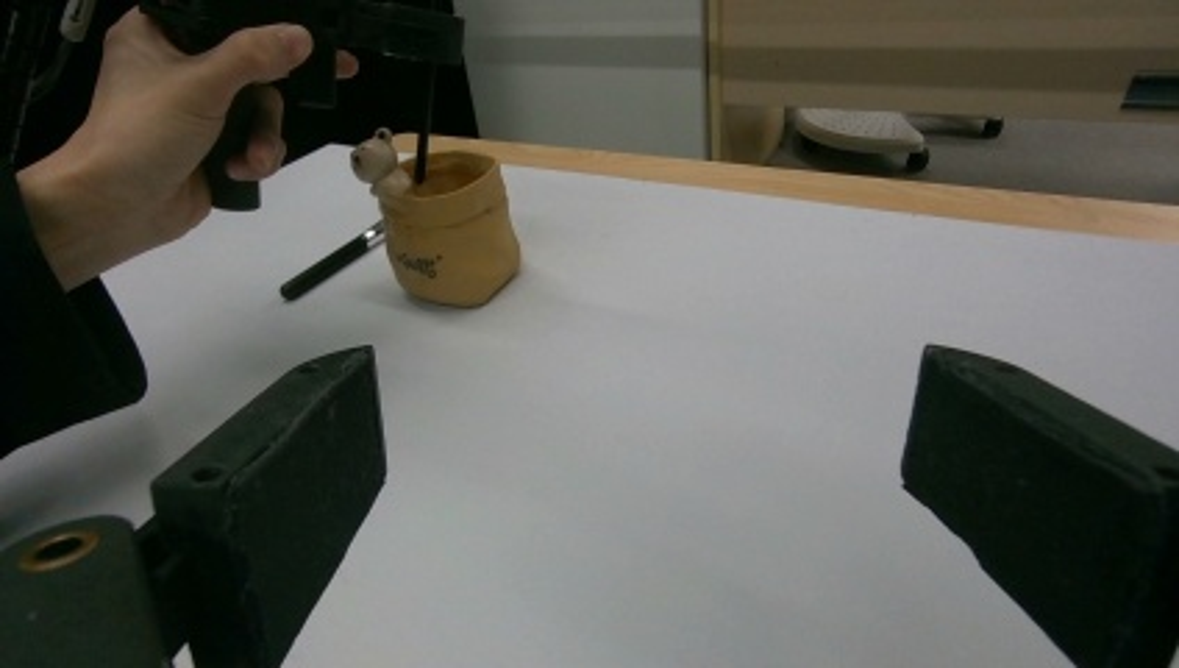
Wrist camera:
width across the tan pot: 7.5 centimeters
sensor-to-tan pot distance: 35.3 centimeters
